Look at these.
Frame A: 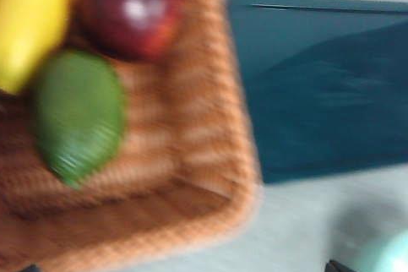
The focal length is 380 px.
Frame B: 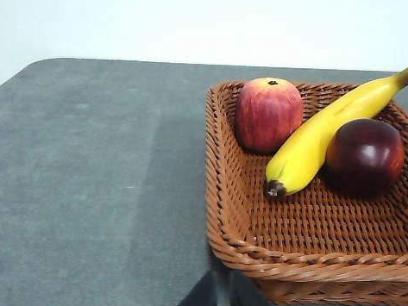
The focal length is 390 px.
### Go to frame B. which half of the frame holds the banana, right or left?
Right

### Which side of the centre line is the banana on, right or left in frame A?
Left

